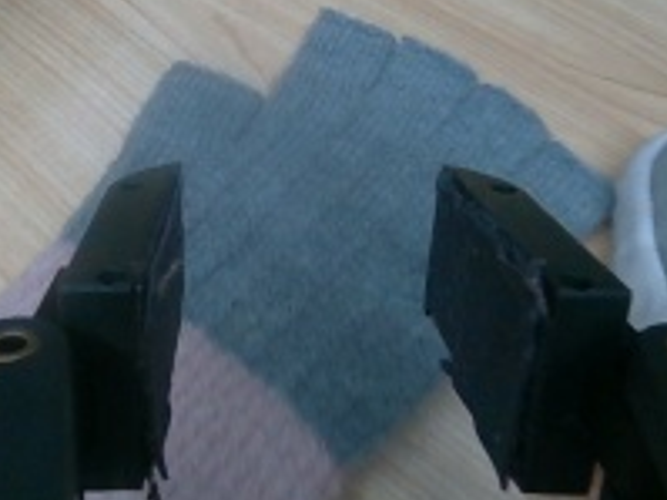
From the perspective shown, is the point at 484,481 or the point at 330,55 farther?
the point at 330,55

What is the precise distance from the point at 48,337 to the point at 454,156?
136mm

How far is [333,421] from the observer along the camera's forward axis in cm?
15.3

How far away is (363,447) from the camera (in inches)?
5.99

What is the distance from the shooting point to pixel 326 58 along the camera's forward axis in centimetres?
20.2

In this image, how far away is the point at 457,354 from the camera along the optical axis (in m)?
0.098

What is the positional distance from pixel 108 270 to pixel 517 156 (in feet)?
0.451

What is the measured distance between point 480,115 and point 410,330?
0.063 metres

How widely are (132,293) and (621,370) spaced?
0.049m

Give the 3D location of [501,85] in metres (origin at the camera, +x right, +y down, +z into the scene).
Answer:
(0.047, -0.047, 0.212)

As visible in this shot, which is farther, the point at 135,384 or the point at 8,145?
the point at 8,145

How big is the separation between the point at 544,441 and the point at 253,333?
87 millimetres

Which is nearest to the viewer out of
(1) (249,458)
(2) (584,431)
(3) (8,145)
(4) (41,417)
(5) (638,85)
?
(4) (41,417)

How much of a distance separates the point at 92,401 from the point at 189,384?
7.7cm

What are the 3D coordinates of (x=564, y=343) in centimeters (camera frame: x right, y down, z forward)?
(2.3, 0.9, 7.7)

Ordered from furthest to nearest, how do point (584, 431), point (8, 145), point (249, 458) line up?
1. point (8, 145)
2. point (249, 458)
3. point (584, 431)

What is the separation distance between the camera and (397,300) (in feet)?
0.550

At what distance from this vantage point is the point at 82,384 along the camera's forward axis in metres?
0.073

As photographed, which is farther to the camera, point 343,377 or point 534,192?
point 534,192

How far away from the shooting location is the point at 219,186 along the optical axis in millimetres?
178

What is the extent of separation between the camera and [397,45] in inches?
8.07

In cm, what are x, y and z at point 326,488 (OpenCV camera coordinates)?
(-0.2, 4.6, 14.8)

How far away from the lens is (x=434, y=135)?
0.190m
